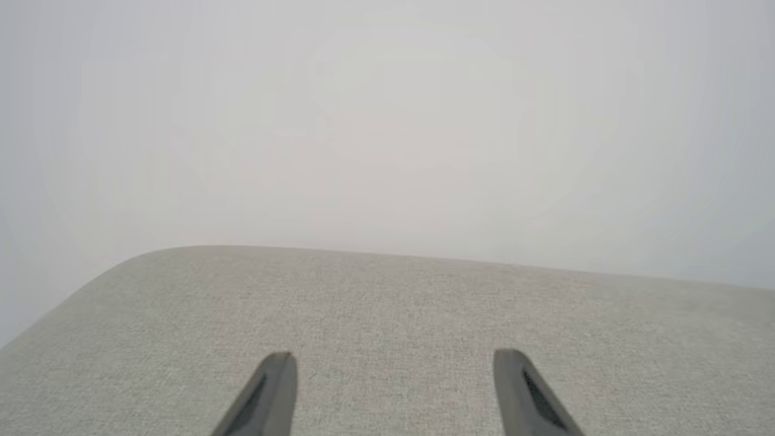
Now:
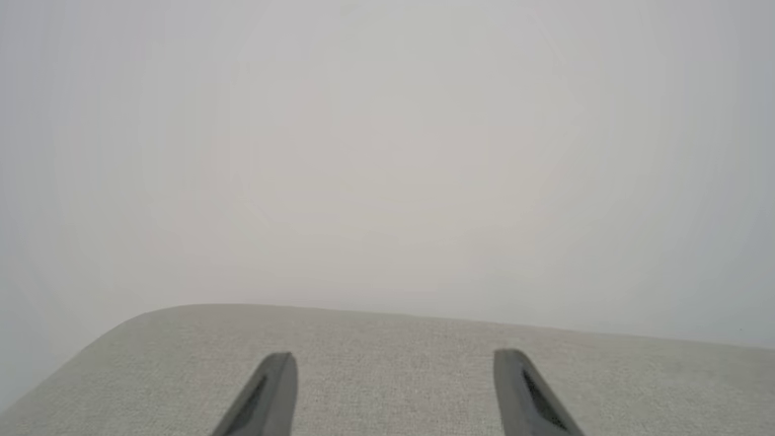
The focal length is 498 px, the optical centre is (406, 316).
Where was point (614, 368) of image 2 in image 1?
[625, 306]
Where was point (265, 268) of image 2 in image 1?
[264, 210]
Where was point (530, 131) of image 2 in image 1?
[541, 59]
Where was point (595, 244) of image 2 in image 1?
[606, 183]
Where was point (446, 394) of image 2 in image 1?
[449, 331]
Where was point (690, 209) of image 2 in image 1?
[708, 145]
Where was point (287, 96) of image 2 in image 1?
[281, 23]
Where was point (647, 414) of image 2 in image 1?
[659, 351]
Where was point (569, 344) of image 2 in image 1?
[578, 283]
